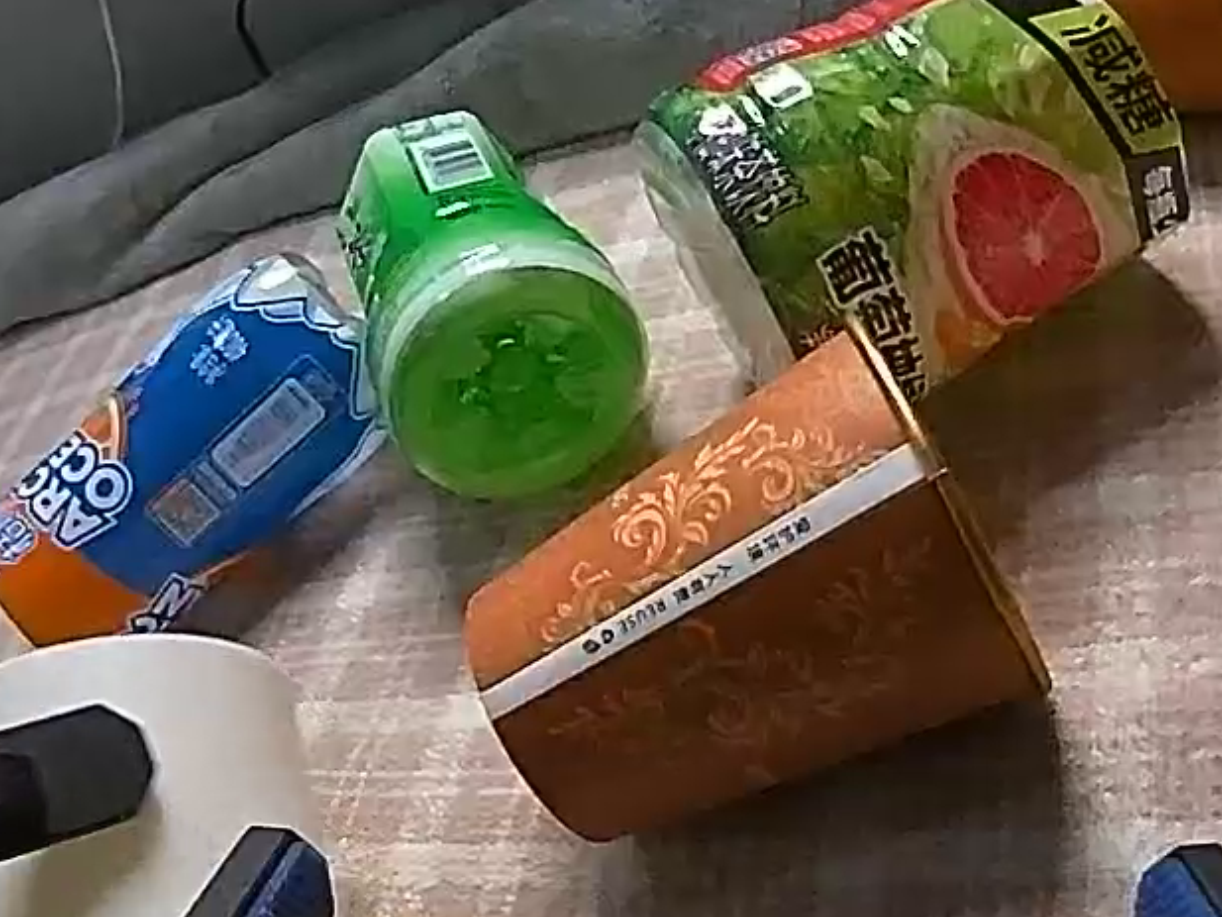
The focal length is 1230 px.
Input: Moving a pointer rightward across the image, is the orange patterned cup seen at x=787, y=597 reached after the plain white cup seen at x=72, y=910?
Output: Yes.
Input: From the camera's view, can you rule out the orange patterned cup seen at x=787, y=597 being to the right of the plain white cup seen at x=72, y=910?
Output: No.
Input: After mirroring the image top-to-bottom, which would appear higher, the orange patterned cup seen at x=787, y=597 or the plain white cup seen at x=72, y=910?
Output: The plain white cup.
